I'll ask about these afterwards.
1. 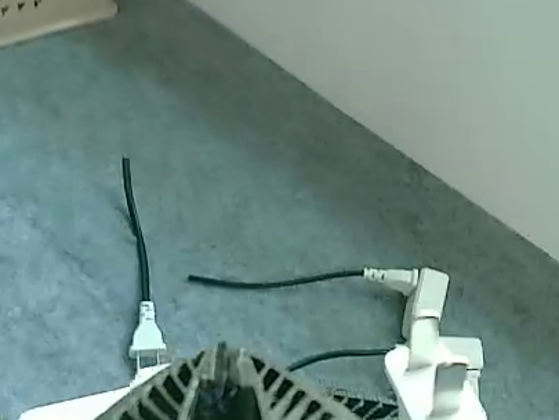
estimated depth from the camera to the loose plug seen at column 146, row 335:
0.403 metres
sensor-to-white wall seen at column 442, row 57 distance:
0.504 metres
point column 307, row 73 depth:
0.612 metres
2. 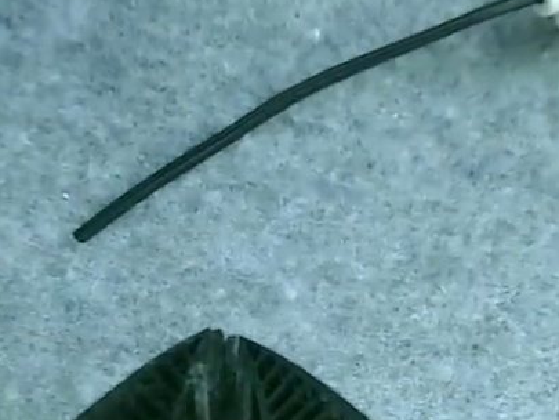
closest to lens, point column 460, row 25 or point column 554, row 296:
point column 460, row 25
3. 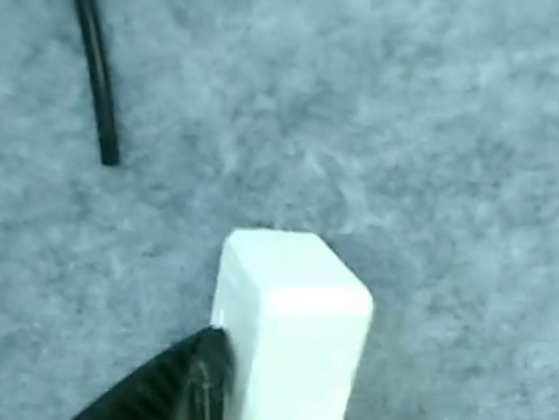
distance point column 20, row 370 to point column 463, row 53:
0.111 metres
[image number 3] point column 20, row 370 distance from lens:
0.135 metres
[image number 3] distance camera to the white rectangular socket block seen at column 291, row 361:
0.105 metres
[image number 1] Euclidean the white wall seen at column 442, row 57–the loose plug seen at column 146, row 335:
0.313 metres
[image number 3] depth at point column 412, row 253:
0.130 metres
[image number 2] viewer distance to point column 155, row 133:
0.165 metres
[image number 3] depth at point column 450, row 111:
0.118 metres
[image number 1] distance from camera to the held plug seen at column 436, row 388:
0.297 metres
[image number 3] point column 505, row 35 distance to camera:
0.112 metres
